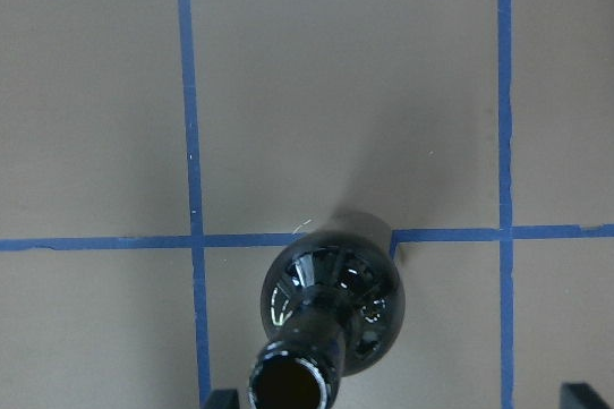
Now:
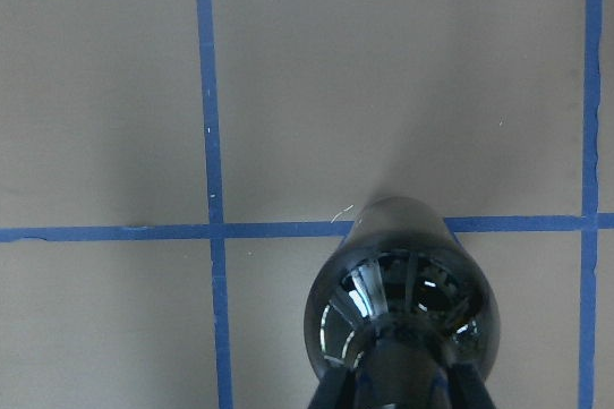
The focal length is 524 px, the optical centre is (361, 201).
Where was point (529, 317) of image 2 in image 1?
[458, 313]
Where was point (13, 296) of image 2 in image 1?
[23, 297]
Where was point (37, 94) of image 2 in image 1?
[47, 126]
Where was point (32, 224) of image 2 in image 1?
[41, 236]
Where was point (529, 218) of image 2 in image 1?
[457, 230]
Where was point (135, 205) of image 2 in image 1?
[129, 220]
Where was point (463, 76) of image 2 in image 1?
[401, 113]
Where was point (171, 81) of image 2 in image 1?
[160, 116]
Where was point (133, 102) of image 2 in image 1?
[127, 133]
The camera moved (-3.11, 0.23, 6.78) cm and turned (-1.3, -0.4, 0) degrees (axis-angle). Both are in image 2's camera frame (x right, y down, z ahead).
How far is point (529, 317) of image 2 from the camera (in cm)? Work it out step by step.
Same point in image 1: (458, 313)
Lens distortion: small
With the camera's turn undone = (458, 313) rotated by (1.3, 0.4, 0) degrees = (461, 301)
Parallax in x = 461 − 529 = -68 px
Pixels from centre = 461 − 361 = 100 px
Depth = (focal length × move right − pixels from centre × move ahead) / parallax = (524 × (-3.11) − 100 × 6.78) / (-68) = (-1629.64 − 678) / (-68) = -2307.64 / (-68) = 33.9 cm
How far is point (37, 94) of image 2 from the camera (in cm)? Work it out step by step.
Same point in image 1: (47, 126)
Lens distortion: small
With the camera's turn undone = (47, 126) rotated by (1.3, 0.4, 0) degrees = (51, 114)
Parallax in y = 114 − 94 = 20 px
Pixels from centre = 114 − 201 = -87 px
Depth = (focal length × move down − pixels from centre × move ahead) / parallax = (524 × 0.23 − (-87) × 6.78) / 20 = (120.52 − (-589.86)) / 20 = 710.38 / 20 = 35.5 cm
